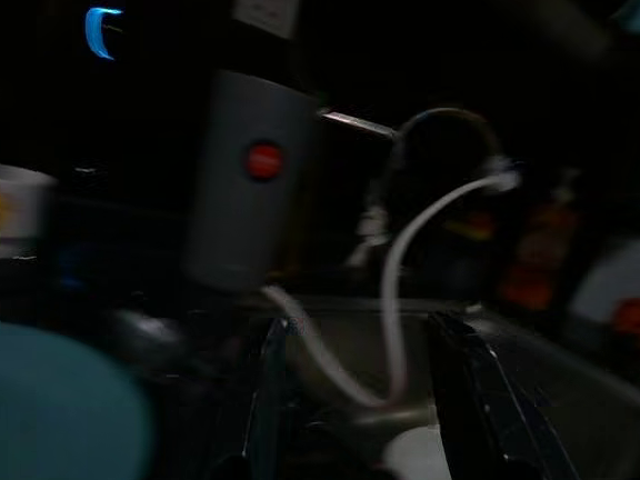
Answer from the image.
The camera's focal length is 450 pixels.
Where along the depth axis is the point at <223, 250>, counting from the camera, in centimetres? The point at <223, 250> appears at a camera distance of 51.4 centimetres.
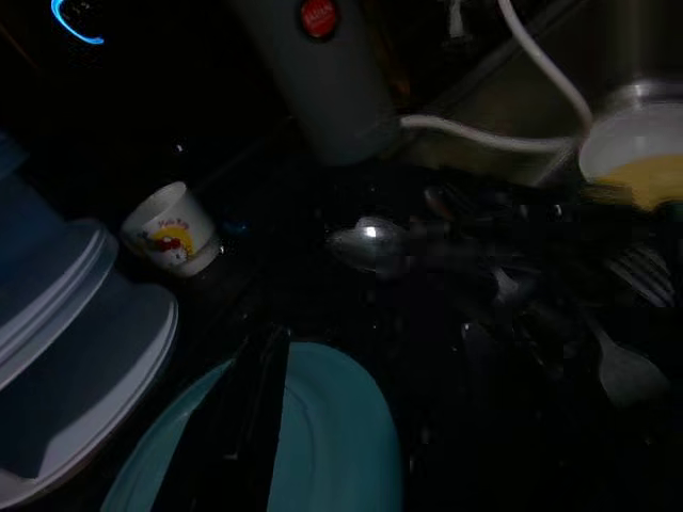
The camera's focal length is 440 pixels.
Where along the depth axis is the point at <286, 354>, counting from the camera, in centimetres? The point at <286, 354> appears at a camera distance of 10.2 centimetres.
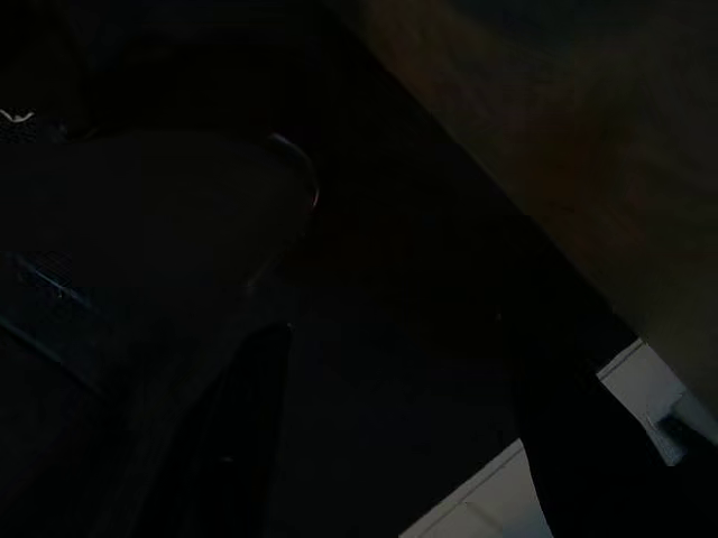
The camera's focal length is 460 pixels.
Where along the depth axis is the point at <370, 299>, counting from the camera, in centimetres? The point at <370, 299> appears at a camera distance of 61.9 centimetres.
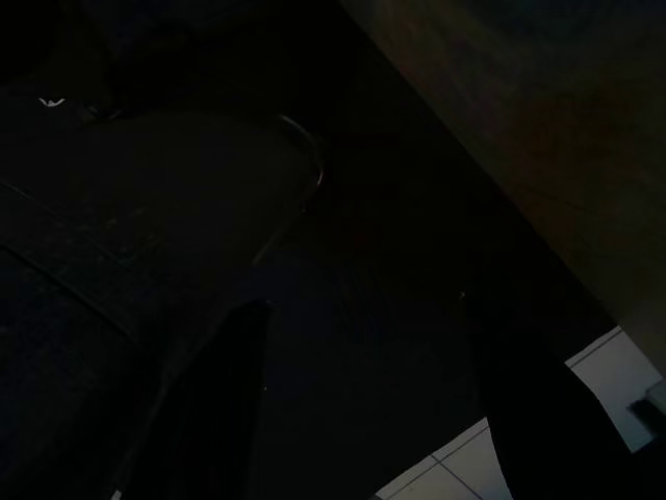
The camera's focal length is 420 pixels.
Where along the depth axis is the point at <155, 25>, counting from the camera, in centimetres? The point at <155, 25> appears at a camera distance of 54.5 centimetres.
